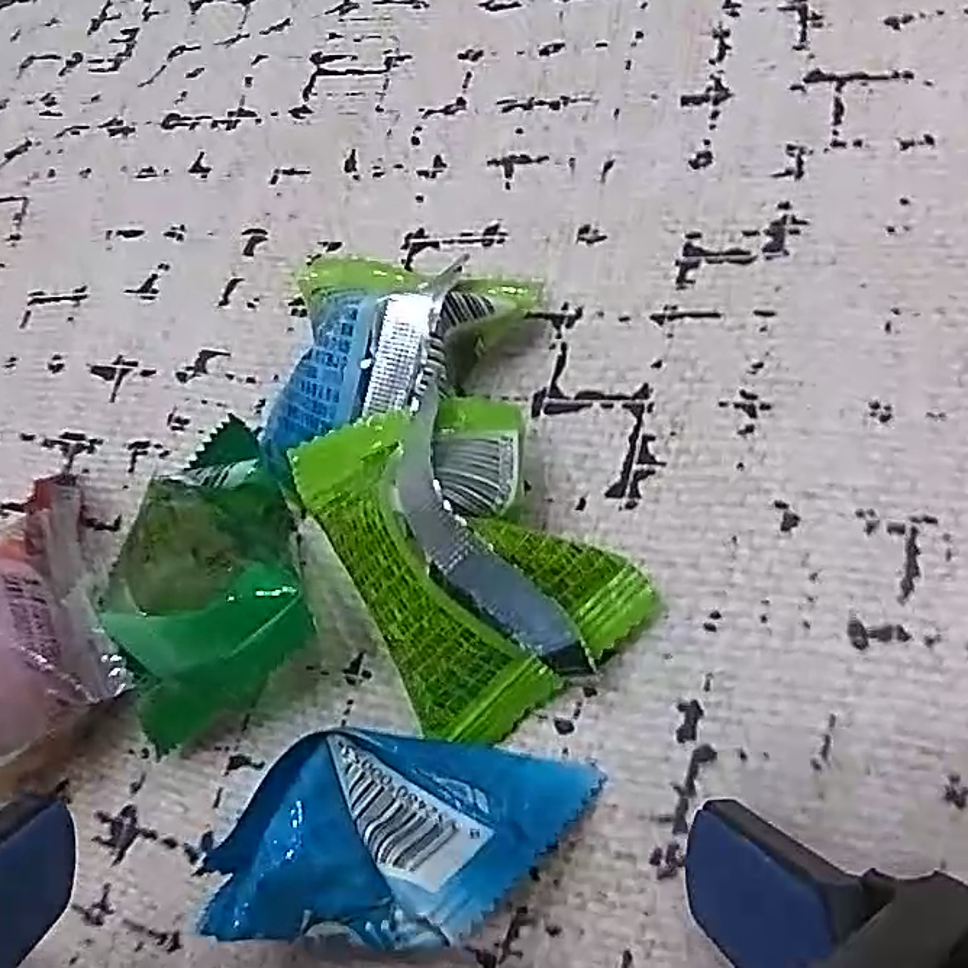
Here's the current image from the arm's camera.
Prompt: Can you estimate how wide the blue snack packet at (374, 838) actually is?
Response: Around 3.1 cm

